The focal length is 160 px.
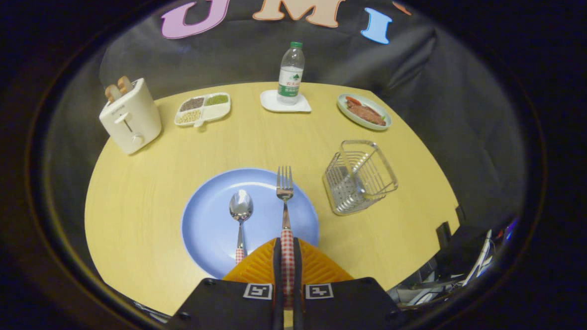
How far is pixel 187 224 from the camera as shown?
19.3 centimetres

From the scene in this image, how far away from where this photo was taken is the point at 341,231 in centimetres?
24.9

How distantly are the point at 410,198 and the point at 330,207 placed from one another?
21.5 cm

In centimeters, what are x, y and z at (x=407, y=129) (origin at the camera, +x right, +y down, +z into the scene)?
(45.0, -17.0, 52.1)

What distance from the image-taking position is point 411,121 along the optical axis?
2.786 feet

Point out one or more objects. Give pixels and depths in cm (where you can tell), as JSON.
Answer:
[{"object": "wire cutlery holder", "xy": [359, 176]}, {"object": "fork", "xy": [285, 195]}, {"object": "water bottle", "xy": [291, 73]}, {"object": "small food plate", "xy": [364, 111], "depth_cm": 46.5}, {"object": "divided snack tray", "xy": [203, 109], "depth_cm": 36.6}, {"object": "spoon", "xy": [241, 210], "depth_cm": 23.4}]

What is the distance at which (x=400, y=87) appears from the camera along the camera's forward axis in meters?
0.725

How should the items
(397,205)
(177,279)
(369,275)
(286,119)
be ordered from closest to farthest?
(177,279) → (369,275) → (397,205) → (286,119)

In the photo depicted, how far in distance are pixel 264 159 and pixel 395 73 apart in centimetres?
91.7

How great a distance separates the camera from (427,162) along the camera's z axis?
41.0 cm

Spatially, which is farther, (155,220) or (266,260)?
(155,220)

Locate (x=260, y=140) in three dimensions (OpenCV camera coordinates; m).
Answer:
(-0.073, -0.062, 0.355)

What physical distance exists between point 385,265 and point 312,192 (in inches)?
8.55

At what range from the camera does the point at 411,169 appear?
37.4 cm

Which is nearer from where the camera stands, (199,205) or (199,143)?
(199,205)

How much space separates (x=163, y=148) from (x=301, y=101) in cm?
41.6

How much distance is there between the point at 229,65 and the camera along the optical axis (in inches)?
19.40

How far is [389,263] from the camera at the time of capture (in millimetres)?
207
